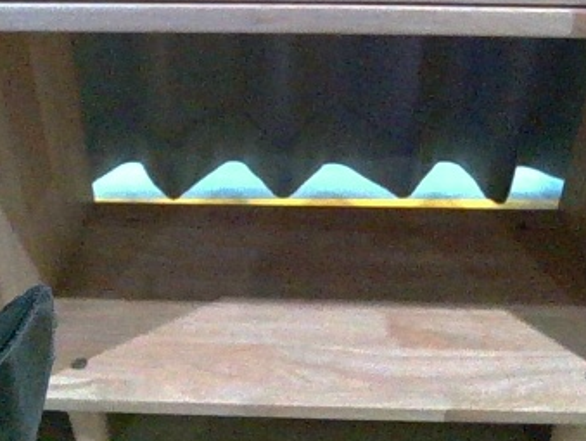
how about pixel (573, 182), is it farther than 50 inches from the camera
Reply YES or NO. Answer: NO
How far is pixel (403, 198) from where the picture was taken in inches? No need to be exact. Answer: 35 inches
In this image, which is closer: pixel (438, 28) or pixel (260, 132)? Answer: pixel (438, 28)
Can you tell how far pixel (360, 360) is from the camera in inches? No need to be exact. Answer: 25 inches
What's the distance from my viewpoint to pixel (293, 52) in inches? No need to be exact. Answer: 32 inches
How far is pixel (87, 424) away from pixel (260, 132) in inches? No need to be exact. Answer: 15 inches
